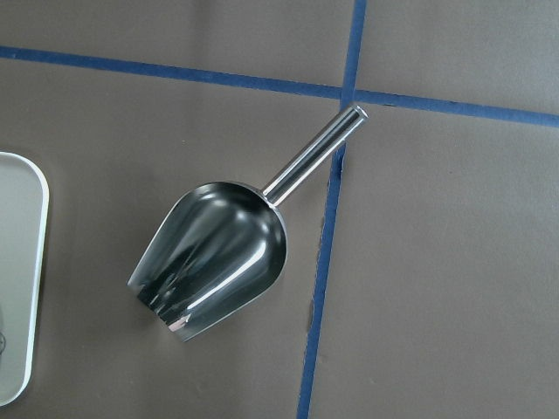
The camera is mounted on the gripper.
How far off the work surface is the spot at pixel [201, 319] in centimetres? 2 centimeters.
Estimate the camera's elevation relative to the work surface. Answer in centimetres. 35 centimeters.
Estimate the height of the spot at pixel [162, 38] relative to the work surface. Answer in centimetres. 0 centimeters.
